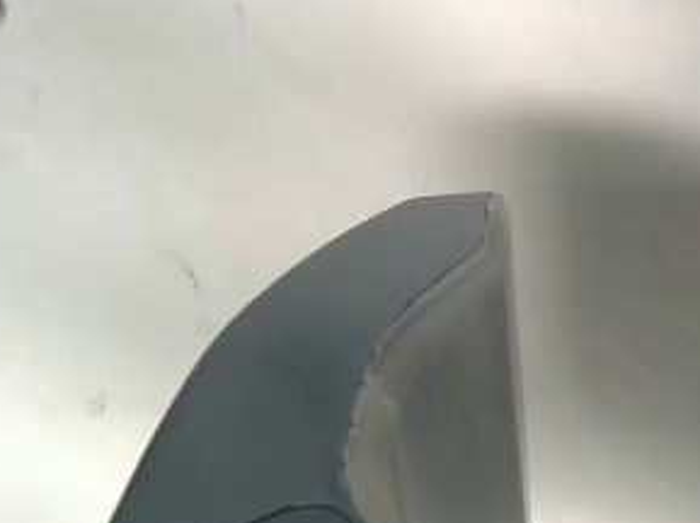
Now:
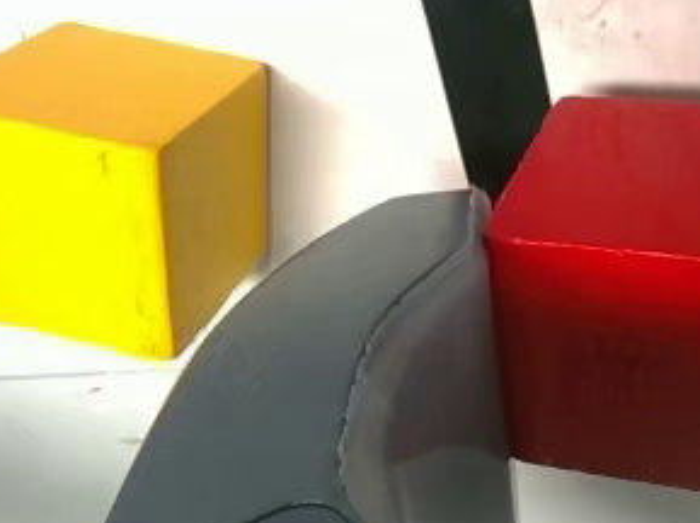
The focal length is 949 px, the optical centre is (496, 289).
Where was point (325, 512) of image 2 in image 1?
on the gripper
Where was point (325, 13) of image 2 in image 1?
out of view
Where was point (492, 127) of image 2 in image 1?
out of view
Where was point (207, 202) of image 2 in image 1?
out of view
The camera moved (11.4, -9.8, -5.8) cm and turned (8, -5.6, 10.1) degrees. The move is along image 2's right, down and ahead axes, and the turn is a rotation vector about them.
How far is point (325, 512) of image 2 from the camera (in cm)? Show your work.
In image 1: it moves with the camera, so can't triangulate
Estimated depth ≈ 7.6 cm
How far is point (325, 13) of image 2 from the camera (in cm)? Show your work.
In image 1: out of view, so can't triangulate
Estimated depth ≈ 16.2 cm
